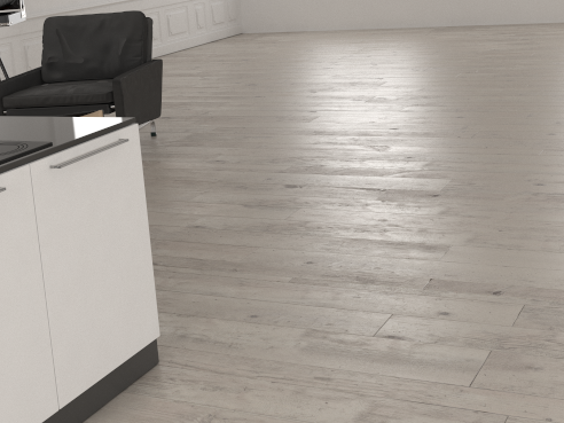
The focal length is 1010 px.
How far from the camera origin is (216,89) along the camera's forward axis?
378 inches

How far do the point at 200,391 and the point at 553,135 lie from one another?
392 centimetres

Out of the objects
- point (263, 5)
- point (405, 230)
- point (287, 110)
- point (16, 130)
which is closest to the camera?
point (16, 130)

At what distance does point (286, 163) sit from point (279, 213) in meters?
1.14

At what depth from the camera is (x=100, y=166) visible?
325cm

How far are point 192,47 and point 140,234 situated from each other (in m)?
10.1

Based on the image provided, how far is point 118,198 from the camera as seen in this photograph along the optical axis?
11.0 ft

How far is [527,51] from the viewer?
34.2ft

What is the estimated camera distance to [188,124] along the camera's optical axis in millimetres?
8006

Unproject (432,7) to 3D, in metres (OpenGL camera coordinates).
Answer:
(2.00, 2.69, -13.27)

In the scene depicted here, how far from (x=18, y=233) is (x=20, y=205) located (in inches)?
3.1

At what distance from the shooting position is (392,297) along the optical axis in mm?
4104

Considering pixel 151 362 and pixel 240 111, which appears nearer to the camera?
pixel 151 362

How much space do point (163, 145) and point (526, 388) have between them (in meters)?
4.45

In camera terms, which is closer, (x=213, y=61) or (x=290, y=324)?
(x=290, y=324)

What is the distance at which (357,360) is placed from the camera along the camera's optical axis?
3569 mm

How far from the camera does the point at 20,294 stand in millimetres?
2939

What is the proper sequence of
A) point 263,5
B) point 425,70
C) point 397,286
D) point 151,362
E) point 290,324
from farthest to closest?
point 263,5
point 425,70
point 397,286
point 290,324
point 151,362

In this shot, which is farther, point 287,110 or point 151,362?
point 287,110

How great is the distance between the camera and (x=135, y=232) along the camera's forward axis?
11.3 feet

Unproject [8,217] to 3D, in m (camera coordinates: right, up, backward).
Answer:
(-0.77, -0.02, -2.87)

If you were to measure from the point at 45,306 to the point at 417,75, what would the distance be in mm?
6915

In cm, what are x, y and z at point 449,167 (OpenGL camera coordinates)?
(99, 26, -602)
